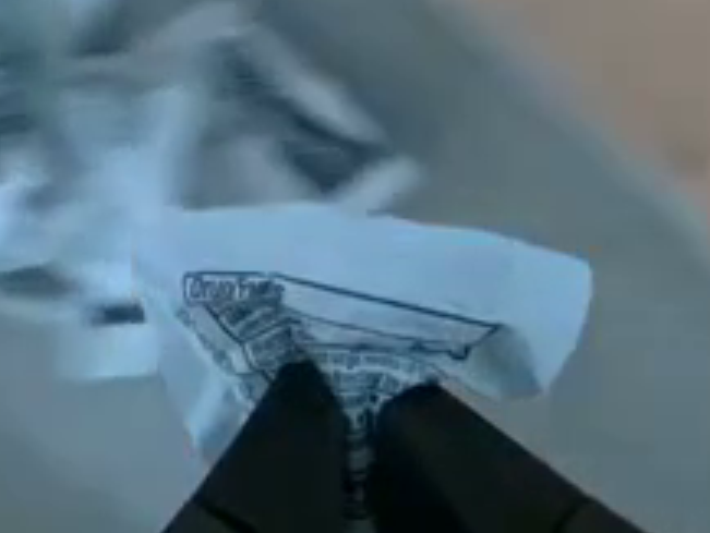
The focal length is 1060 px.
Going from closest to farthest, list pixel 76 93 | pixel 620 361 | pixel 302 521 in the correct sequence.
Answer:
pixel 302 521 → pixel 76 93 → pixel 620 361

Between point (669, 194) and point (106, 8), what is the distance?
118 millimetres

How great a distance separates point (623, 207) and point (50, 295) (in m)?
0.115

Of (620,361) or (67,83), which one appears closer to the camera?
(67,83)

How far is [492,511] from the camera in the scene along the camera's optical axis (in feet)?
0.245

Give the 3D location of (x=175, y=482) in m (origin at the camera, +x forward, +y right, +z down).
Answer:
(0.220, -0.038, 0.045)

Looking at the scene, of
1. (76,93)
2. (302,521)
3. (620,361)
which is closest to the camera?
(302,521)

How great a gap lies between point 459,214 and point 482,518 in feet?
0.448

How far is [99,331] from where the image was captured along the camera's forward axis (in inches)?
7.51

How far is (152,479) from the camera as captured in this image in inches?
8.64

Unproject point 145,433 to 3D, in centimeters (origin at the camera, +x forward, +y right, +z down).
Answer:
(21.7, -4.4, 3.4)

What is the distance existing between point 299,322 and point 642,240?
0.419 feet

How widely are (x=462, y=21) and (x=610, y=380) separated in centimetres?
7.9

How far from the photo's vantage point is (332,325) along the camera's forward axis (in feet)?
0.370

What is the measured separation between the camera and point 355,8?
0.651ft

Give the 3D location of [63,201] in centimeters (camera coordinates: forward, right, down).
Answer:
(18.0, -5.1, -1.1)

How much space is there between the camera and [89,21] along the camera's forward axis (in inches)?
7.45

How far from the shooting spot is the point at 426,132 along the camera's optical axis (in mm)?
204

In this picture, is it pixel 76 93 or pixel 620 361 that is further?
pixel 620 361

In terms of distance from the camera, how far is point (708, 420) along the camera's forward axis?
23.0 cm

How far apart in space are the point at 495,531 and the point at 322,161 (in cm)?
13.3

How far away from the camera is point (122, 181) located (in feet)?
0.585

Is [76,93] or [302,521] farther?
[76,93]
